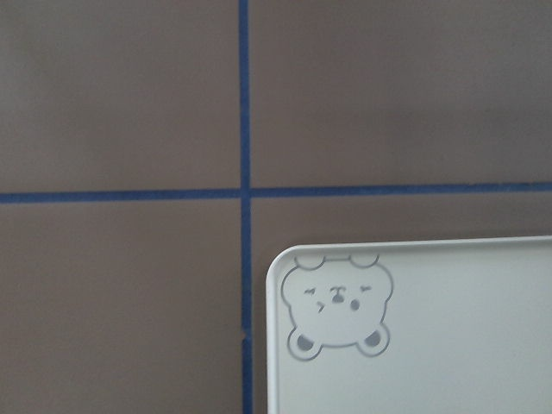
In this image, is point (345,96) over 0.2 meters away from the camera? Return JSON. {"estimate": true}
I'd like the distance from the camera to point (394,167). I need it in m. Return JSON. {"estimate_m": 0.415}
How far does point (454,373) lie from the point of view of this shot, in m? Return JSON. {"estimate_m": 0.402}
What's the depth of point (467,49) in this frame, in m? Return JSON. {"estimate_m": 0.430}
